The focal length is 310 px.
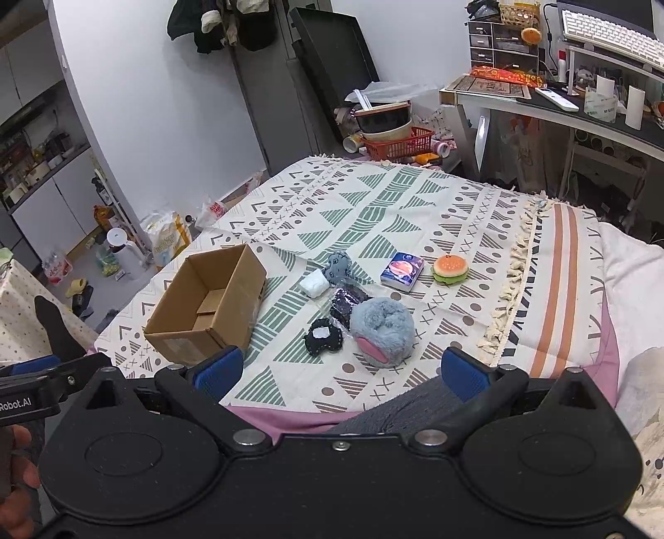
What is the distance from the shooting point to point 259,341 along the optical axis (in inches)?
18.66

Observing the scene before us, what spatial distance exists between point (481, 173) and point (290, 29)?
3.564 feet

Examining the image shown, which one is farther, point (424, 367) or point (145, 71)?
point (145, 71)

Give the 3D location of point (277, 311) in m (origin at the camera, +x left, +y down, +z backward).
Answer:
(0.109, 0.066, -0.516)

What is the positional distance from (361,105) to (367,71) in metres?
0.343

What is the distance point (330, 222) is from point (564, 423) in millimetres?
644

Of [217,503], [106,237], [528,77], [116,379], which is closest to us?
[217,503]

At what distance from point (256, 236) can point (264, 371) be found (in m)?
0.369

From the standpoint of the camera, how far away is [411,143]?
2.641 ft

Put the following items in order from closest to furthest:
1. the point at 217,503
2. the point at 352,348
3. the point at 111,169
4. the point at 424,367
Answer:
1. the point at 217,503
2. the point at 424,367
3. the point at 352,348
4. the point at 111,169

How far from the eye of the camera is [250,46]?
3.853 feet

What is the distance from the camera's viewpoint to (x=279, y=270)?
59.3 cm

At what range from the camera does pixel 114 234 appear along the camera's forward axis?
51.90 inches

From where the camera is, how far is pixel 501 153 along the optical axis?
0.951m

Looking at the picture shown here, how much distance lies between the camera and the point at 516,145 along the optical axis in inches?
31.83

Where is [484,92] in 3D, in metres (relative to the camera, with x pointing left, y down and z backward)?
(-0.318, -0.403, -0.552)

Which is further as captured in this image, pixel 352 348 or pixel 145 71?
pixel 145 71

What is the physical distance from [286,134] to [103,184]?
1.110 m

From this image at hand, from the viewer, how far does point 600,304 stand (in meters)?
0.343

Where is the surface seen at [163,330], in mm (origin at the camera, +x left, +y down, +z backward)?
(304, 98, -461)

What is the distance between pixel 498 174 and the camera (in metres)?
1.016

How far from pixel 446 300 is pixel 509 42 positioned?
784 millimetres

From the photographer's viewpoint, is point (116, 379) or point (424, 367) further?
point (424, 367)
